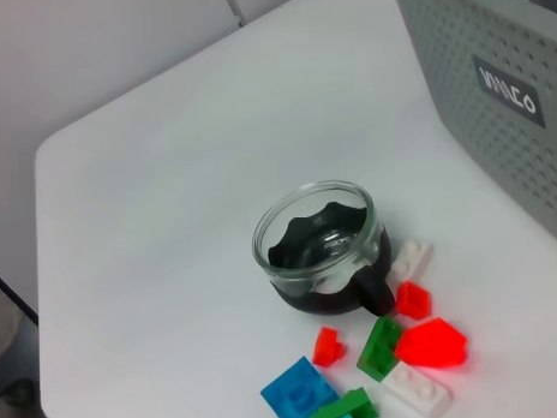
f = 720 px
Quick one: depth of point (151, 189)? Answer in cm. The camera is 61.7 centimetres from point (151, 189).
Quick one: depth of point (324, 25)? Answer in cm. The camera is 69.7 centimetres from point (324, 25).
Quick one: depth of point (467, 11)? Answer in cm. The camera is 33.2 centimetres from point (467, 11).
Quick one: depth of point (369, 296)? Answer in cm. The camera is 39.3 centimetres from point (369, 296).
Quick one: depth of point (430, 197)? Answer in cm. The camera is 46.4 centimetres from point (430, 197).
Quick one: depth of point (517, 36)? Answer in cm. The camera is 30.0 centimetres from point (517, 36).
